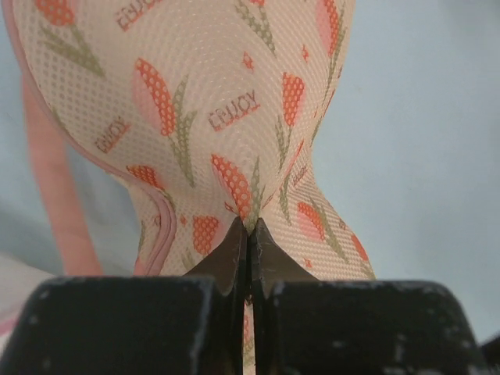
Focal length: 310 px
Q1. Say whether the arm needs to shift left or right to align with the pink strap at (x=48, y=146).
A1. Left

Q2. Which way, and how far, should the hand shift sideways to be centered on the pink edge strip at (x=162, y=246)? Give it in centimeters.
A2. 4.6 cm left

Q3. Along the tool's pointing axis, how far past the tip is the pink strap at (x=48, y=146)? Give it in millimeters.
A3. About 91 mm

